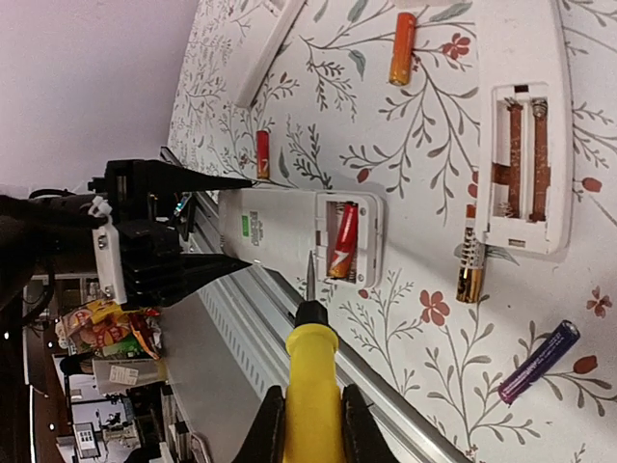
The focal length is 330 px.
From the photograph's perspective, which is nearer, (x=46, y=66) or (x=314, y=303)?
(x=314, y=303)

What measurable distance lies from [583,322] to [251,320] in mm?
275

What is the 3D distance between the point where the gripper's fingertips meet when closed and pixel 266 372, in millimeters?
212

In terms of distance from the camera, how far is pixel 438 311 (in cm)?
15.1

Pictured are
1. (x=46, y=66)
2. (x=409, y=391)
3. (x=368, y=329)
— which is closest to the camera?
(x=409, y=391)

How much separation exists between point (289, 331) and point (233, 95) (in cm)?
22.8

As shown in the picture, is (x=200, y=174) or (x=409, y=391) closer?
(x=409, y=391)

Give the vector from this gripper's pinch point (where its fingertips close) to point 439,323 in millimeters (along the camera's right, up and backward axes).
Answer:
(62, 6, -57)

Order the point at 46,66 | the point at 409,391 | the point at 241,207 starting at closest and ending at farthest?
the point at 409,391 < the point at 241,207 < the point at 46,66

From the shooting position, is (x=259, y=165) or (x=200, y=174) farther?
(x=259, y=165)

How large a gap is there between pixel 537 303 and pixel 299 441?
0.354 ft

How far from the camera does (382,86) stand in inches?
6.98

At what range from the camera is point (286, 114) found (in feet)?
0.85

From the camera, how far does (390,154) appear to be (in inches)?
6.88

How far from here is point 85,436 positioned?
7.459ft

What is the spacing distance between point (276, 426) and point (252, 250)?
0.17 m

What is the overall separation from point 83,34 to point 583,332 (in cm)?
79.2

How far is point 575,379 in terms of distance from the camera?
0.306 feet

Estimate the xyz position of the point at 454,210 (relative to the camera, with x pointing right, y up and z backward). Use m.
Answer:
(0.067, 0.009, -0.144)

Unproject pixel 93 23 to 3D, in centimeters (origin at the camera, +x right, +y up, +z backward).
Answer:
(-43.0, 40.8, -46.4)

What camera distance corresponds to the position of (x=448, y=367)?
0.14 metres

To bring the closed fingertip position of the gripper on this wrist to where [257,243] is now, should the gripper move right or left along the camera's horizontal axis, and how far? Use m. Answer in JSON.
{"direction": "left", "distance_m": 0.037}

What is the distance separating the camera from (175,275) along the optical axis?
13.4 centimetres

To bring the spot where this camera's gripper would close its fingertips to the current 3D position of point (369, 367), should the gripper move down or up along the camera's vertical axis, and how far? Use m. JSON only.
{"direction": "down", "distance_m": 0.032}

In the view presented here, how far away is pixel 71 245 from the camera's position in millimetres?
176

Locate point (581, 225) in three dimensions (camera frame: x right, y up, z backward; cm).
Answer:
(10.4, 0.2, -9.6)

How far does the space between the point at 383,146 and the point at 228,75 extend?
272 mm
